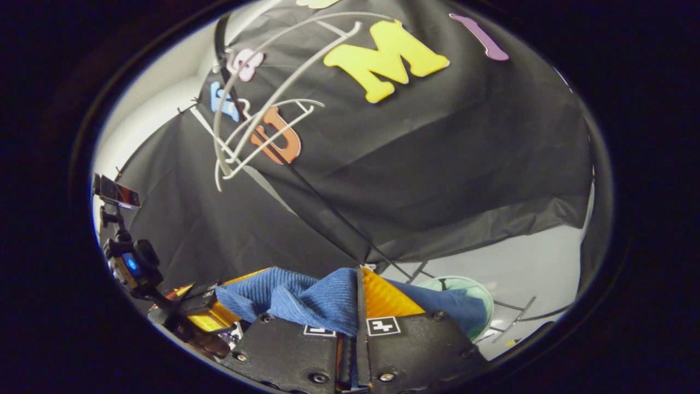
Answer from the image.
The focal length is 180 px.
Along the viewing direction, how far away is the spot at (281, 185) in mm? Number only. 995
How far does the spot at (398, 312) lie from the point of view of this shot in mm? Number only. 81
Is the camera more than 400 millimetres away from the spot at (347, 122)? yep
